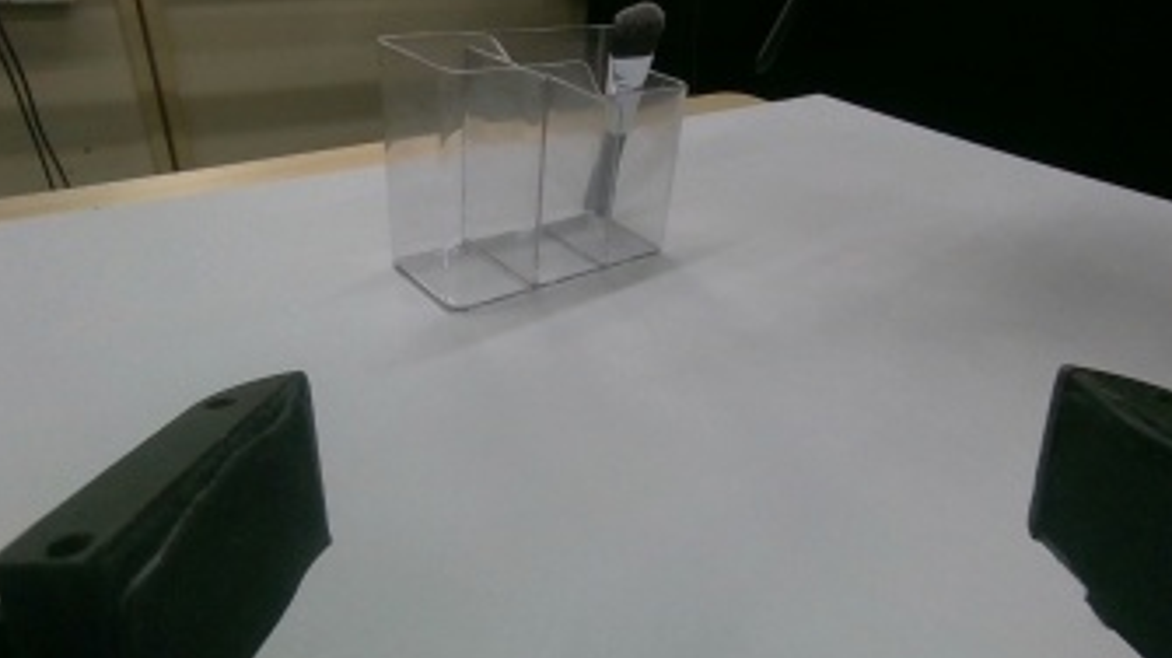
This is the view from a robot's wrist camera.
The organizer seen at (537, 166) and the brush seen at (620, 110) sit about 5 centimeters from each other.
Along the camera's viewing axis, the brush is 33 centimeters out.
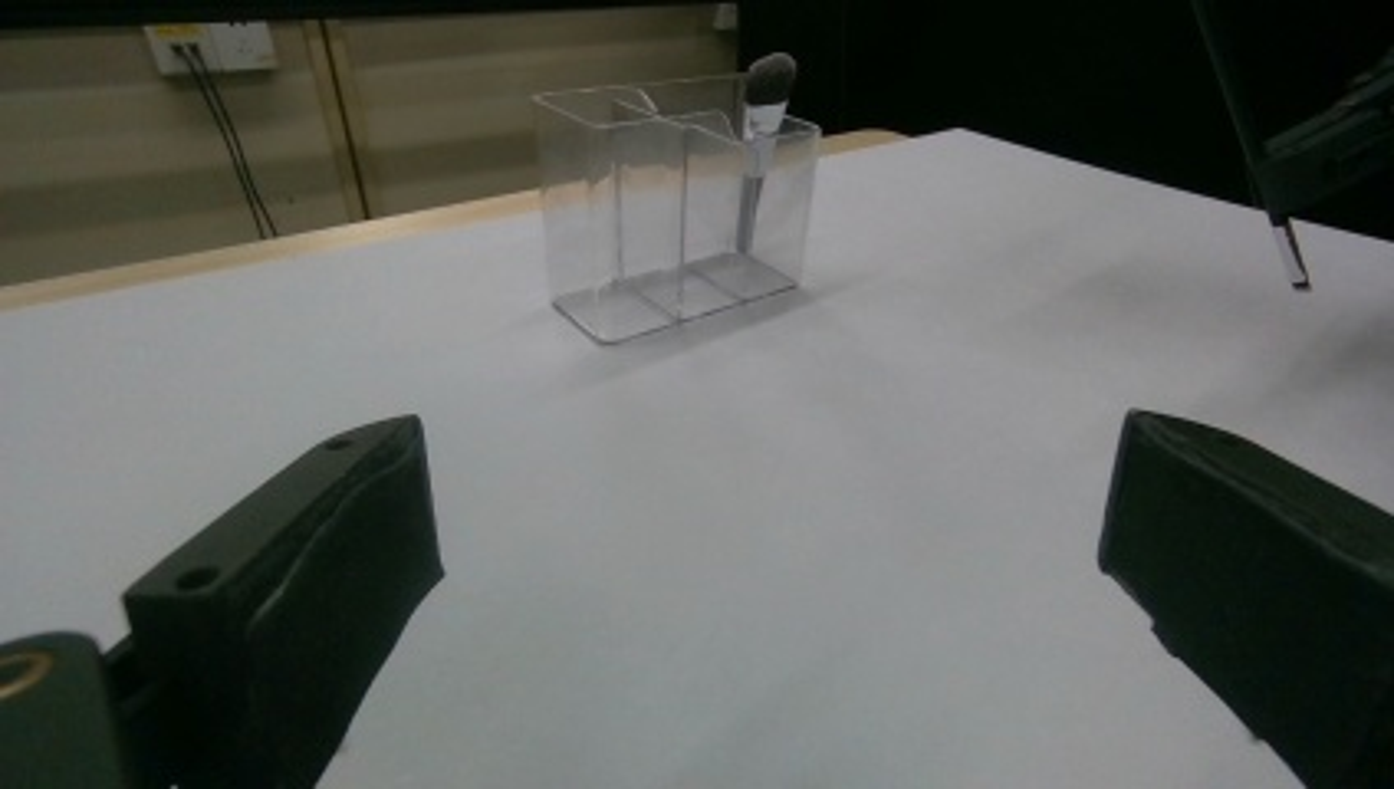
The organizer seen at (682, 205) and the brush seen at (757, 123) sit about 5 centimeters from each other.
Along the camera's viewing axis, the brush is 32 centimeters out.
